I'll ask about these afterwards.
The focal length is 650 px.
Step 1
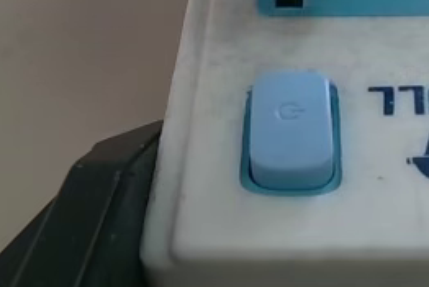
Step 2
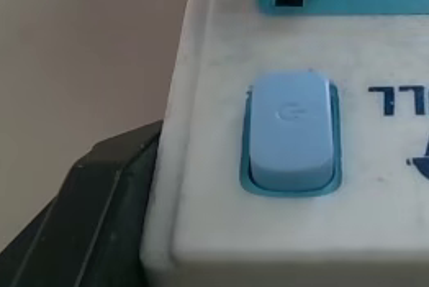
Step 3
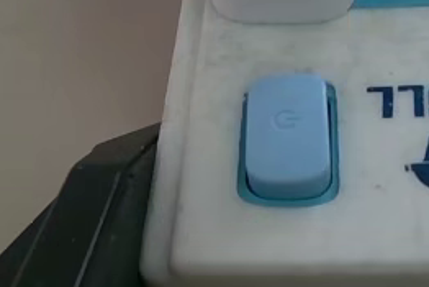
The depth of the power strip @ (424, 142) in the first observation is nine centimetres.
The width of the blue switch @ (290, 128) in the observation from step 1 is one centimetre.
